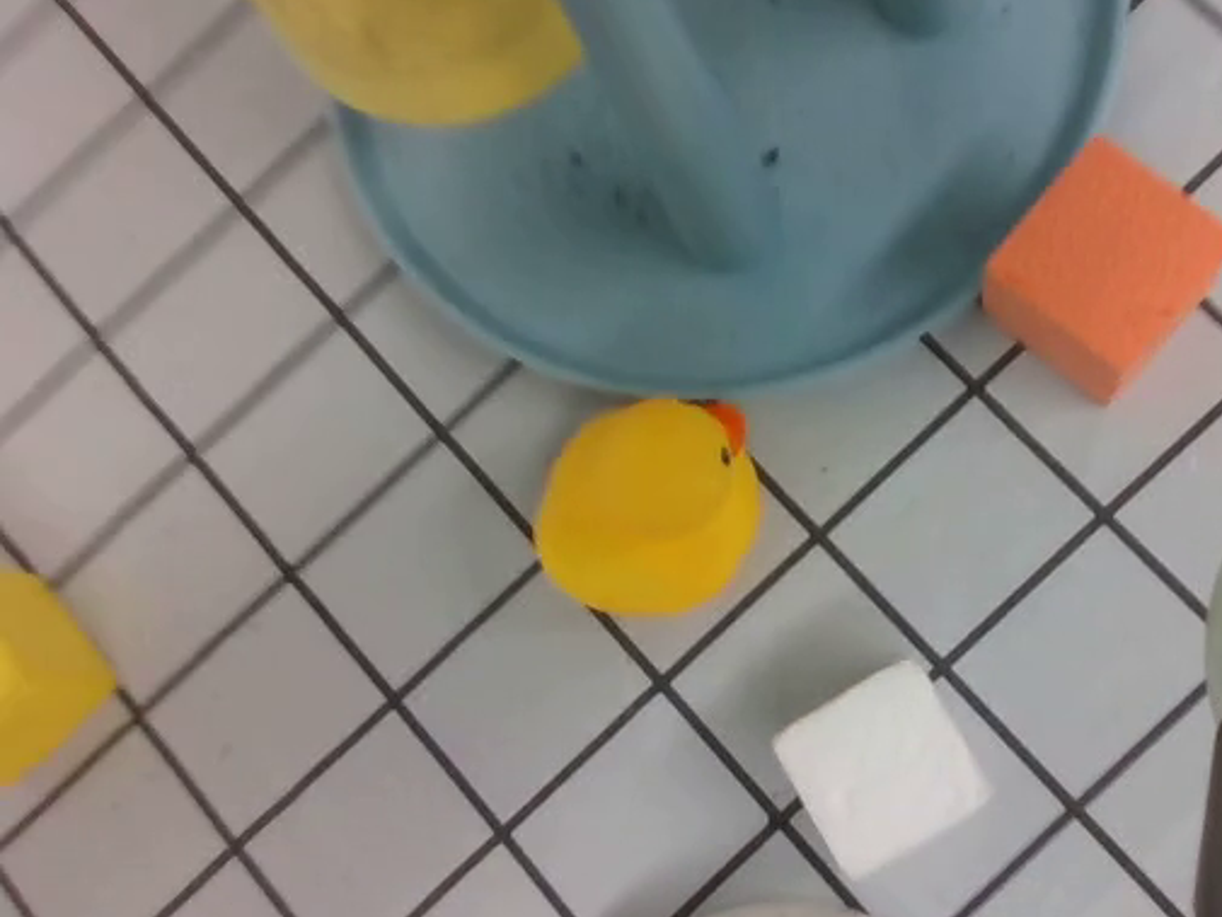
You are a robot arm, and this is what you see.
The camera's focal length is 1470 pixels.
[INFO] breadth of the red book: no red book in this image
[INFO] yellow block pixel: 37,668
[INFO] pixel of the blue stand: 729,221
[INFO] yellow duck position in the image: 642,506
